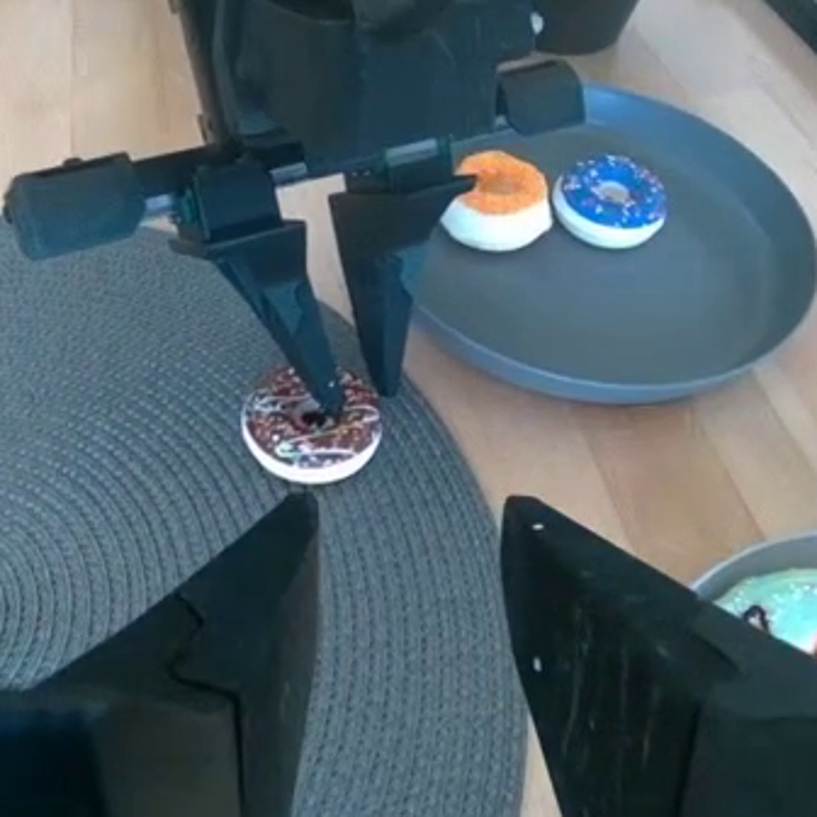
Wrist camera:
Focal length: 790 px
<question>If crop_x is updated from the blue donut @ 626,212's center x to the small sprinkled donut @ 497,220's center x, does the crop move toward the left or right?</question>
<answer>left</answer>
<question>If you stood behind the lens, would the blue donut @ 626,212 be on your right compared to the small sprinkled donut @ 497,220?</question>
<answer>yes</answer>
<question>If this photo were printed across a two-page spread, which page would the grey plate @ 599,327 be on, left or right?</question>
<answer>right</answer>
